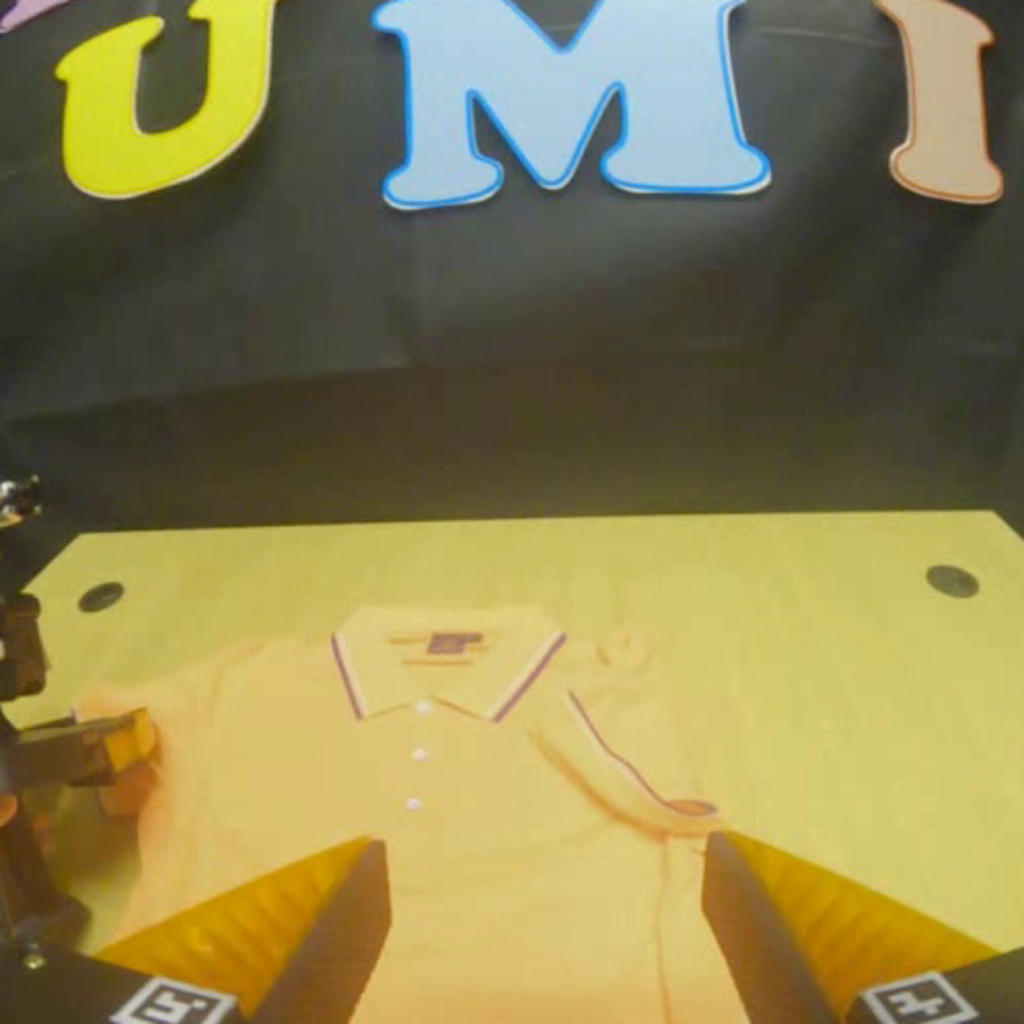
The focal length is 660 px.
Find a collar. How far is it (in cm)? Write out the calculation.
Location: (510, 638)
Edge pixels: (338, 664), (545, 664)
Apparent span = 545 - 338 = 207 px
Real span ≈ 15.7 cm
Distance from the camera = focal length × real span / apparent span = 660 × 15.7 / 207 = 50.1 cm
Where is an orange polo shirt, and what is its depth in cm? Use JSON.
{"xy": [492, 782], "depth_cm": 38.6}
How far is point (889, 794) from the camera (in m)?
0.354
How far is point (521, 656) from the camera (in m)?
0.478
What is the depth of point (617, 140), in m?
0.470
